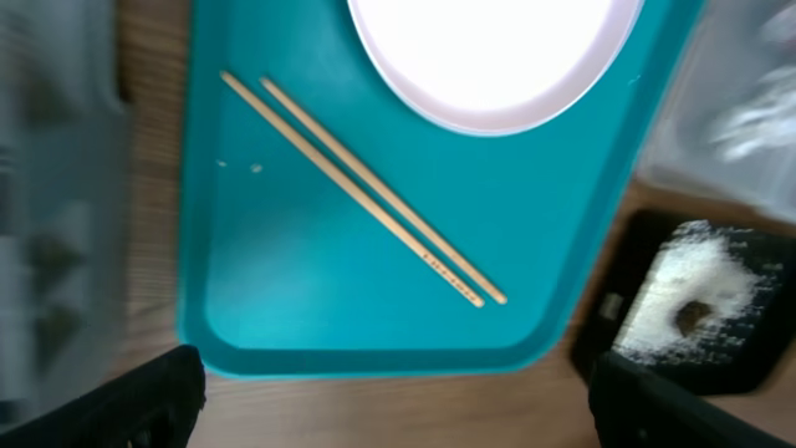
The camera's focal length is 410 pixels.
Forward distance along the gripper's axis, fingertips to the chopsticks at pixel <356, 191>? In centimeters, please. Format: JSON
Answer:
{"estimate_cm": 17.2}
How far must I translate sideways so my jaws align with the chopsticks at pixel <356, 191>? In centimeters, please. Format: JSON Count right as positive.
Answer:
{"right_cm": -2.7}
